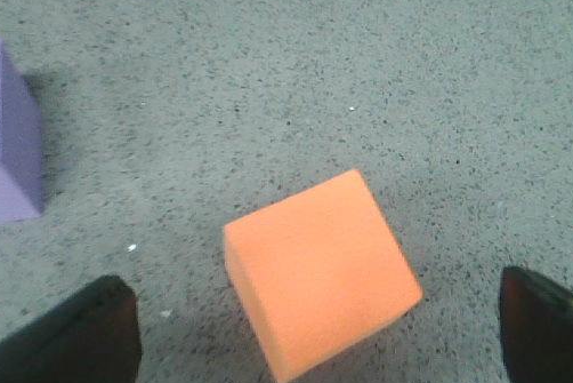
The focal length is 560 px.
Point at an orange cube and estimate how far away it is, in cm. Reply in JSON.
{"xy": [321, 274], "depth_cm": 20.7}
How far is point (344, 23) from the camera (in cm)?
33.5
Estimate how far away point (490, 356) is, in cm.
26.4
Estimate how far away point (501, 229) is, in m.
0.291
